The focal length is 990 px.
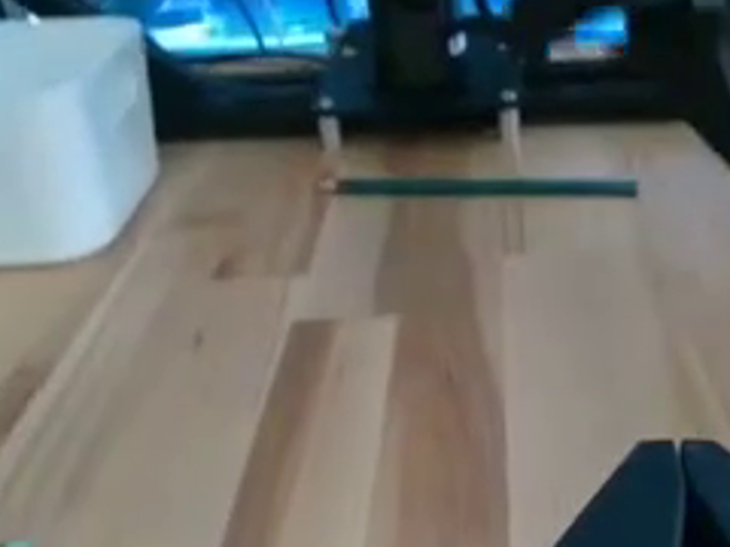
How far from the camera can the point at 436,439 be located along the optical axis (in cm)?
34.7

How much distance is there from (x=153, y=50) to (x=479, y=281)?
11.40 inches

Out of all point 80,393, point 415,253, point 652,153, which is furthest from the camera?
point 652,153

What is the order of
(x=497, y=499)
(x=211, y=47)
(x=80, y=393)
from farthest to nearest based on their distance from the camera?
(x=211, y=47)
(x=80, y=393)
(x=497, y=499)

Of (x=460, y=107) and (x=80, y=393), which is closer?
(x=80, y=393)

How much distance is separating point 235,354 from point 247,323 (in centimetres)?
2.4

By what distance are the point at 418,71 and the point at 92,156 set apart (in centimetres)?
20.3

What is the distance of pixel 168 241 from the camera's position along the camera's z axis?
0.515m

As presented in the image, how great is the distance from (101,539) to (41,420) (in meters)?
0.078

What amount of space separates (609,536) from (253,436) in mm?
295

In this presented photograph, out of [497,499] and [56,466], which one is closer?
[497,499]

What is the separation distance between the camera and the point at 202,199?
0.562 meters

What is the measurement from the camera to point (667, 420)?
33.6cm

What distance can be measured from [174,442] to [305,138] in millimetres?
301

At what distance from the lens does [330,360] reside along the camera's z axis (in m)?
0.400

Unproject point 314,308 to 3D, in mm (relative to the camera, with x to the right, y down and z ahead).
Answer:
(-19, 15, 439)

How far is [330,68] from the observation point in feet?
2.154

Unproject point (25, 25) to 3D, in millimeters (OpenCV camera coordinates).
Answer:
(-173, -130, 577)

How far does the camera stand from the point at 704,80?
39.2 cm

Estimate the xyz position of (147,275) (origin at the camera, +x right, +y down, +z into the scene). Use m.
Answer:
(-0.096, 0.001, 0.486)

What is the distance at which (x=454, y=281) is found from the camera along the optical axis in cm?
44.7

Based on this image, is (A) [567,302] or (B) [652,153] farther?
(B) [652,153]

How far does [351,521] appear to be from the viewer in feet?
1.035
